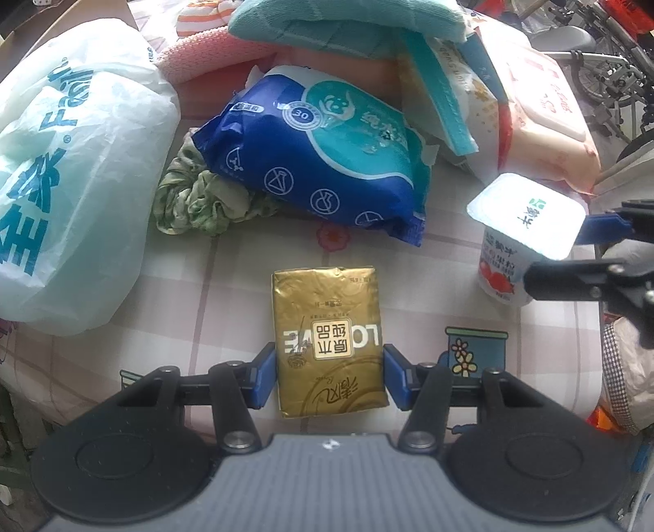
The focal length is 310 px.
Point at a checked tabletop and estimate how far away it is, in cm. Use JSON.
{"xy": [442, 295], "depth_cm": 19.7}
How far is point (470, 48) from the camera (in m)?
0.149
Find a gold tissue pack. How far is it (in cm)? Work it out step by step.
Pixel: (329, 339)
Edge pixels: (322, 268), (334, 414)
Apparent size = √((334 - 322)² + (414 - 268)²) = 146 px
True size ≈ 7.1 cm
Depth = focal length × true size / apparent size = 310 × 7.1 / 146 = 15.1 cm
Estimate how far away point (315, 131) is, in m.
0.148
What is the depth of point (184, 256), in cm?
19.1
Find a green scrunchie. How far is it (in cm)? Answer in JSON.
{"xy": [200, 201], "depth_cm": 16.7}
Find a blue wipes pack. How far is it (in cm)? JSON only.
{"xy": [327, 155], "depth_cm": 14.9}
